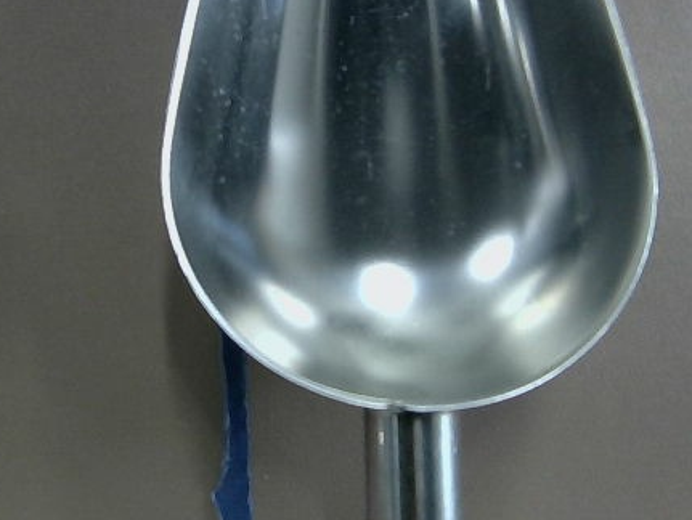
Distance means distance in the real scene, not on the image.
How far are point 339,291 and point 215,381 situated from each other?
0.160 ft

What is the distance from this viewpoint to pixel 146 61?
0.185 m

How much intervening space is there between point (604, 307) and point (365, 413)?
63 mm

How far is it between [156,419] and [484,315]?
0.282ft

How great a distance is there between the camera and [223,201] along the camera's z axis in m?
0.159

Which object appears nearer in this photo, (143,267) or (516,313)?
(516,313)

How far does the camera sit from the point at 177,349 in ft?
0.615

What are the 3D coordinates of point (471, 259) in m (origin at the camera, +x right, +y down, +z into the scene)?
(0.027, 0.000, 0.166)

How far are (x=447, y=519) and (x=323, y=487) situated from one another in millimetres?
31

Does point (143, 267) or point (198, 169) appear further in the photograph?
point (143, 267)

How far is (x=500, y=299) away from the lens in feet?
0.542

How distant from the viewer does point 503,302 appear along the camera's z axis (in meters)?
0.165

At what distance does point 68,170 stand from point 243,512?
0.320 ft

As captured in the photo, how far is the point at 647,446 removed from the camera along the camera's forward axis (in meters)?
0.199

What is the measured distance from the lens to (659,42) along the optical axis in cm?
19.6

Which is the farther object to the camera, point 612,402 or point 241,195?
point 612,402

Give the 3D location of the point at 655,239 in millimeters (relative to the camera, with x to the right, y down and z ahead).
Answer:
(79, -5, 198)

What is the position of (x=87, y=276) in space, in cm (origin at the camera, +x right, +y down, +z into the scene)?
(-6.6, 0.4, 18.5)

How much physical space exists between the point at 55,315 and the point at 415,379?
93 millimetres

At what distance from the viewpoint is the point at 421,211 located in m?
0.167

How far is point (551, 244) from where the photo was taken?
16.7cm
